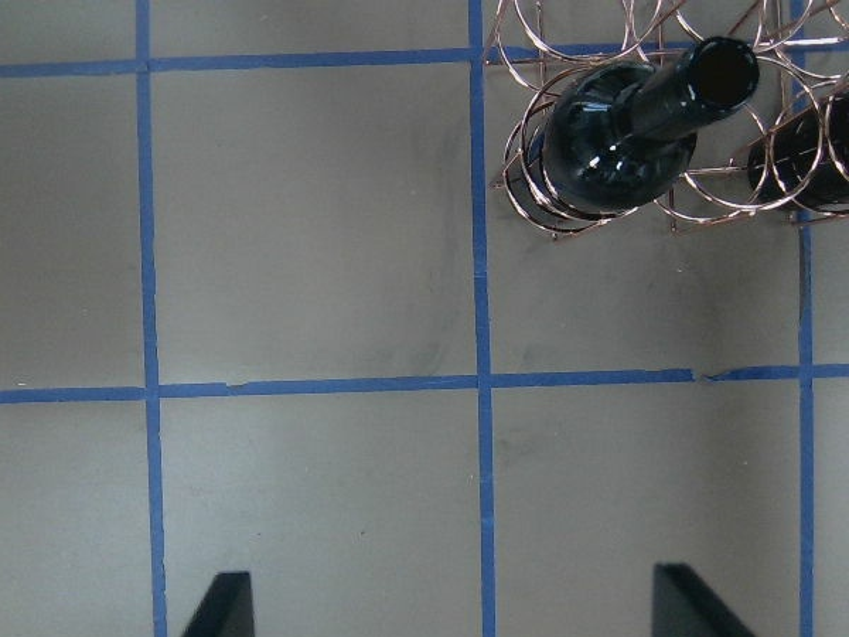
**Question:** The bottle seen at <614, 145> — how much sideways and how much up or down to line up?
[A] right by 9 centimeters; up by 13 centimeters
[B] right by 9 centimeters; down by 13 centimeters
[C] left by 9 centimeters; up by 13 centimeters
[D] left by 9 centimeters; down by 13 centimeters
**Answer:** [A]

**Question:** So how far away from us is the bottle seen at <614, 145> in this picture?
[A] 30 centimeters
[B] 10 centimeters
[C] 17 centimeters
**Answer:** [A]

